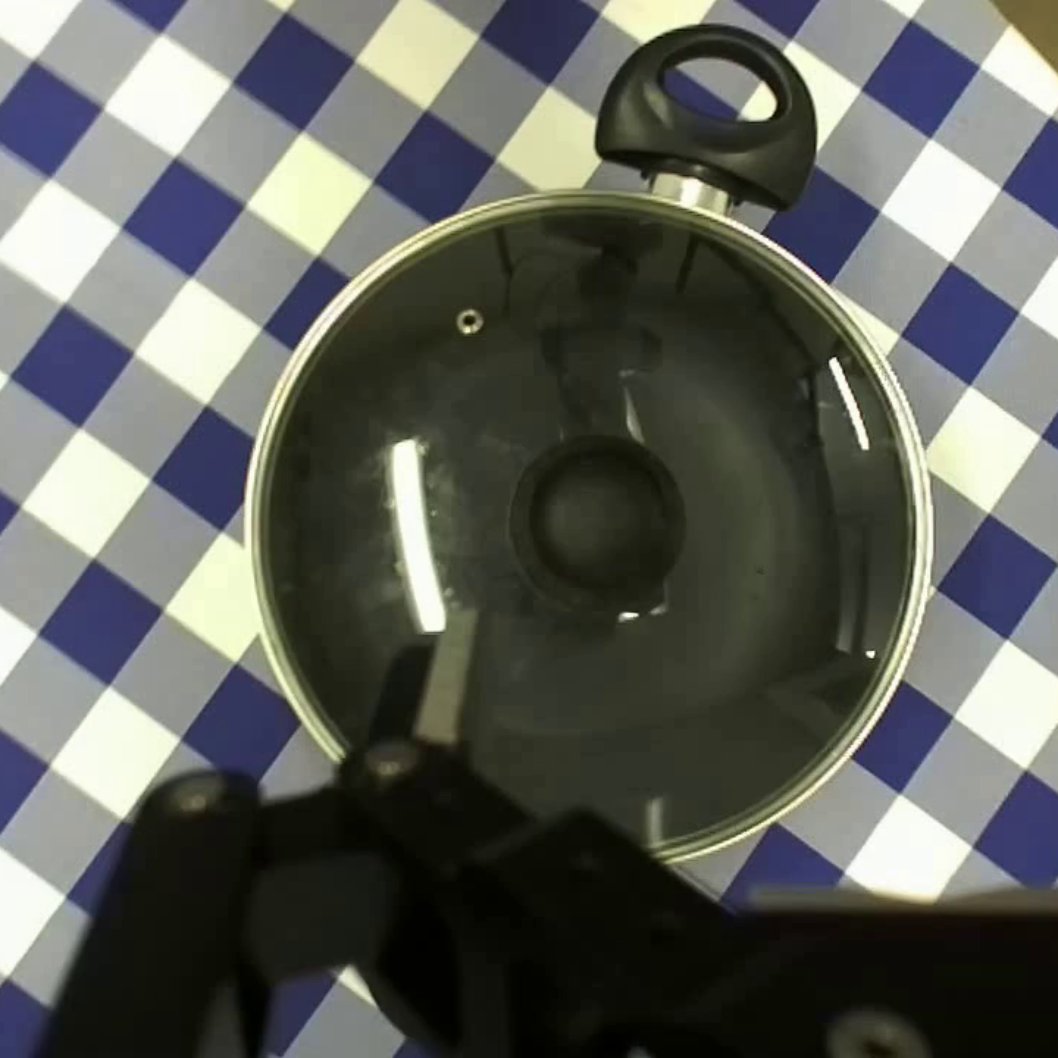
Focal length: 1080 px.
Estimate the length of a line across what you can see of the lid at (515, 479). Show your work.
Actual size ≈ 25.0 cm
Edges: (282, 407), (912, 604)
Size in the image = √((912 − 282)² + (604 − 407)²) = 660 px
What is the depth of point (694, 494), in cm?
48.8
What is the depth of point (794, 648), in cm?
45.8
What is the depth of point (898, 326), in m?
0.510
